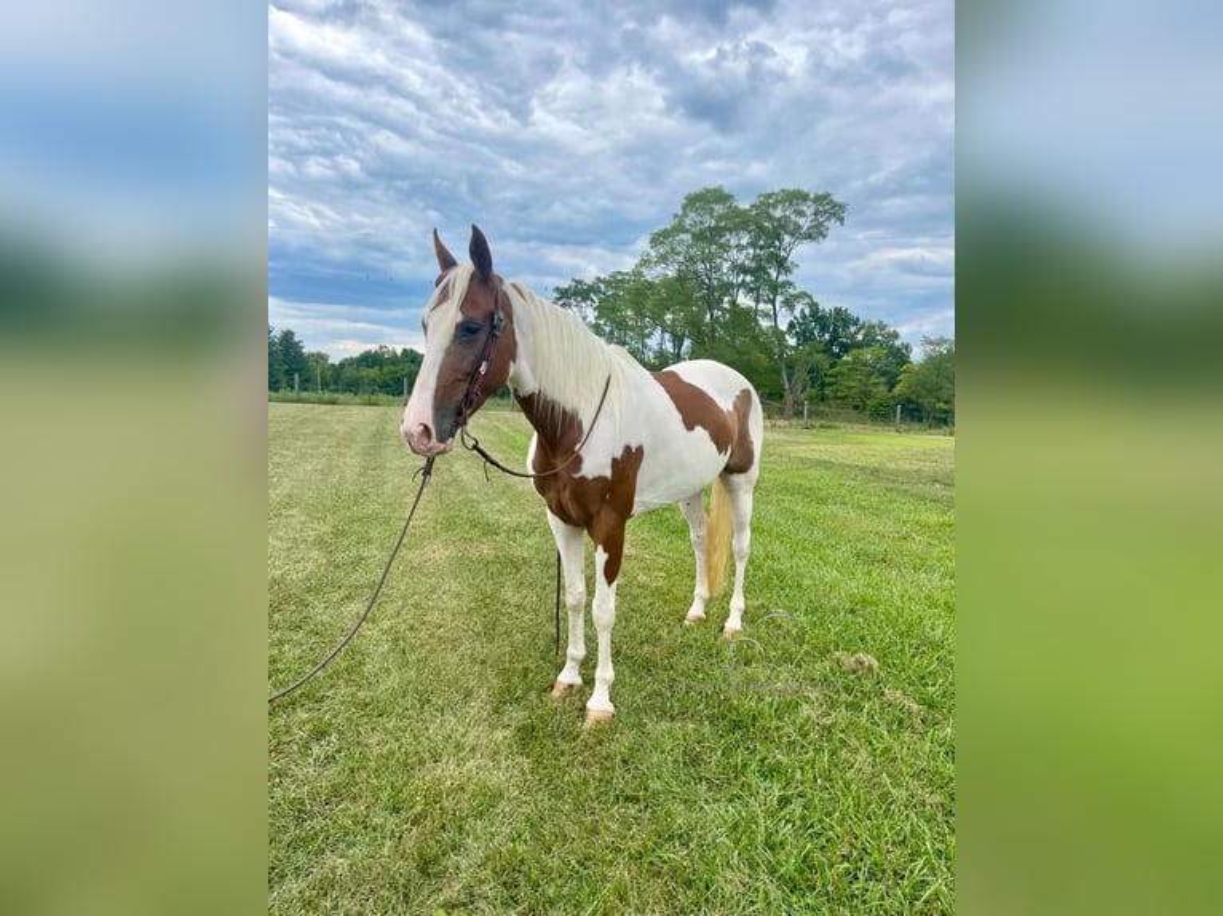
[INFO] the horse at (591, 441) maximum length: 2.19 metres.
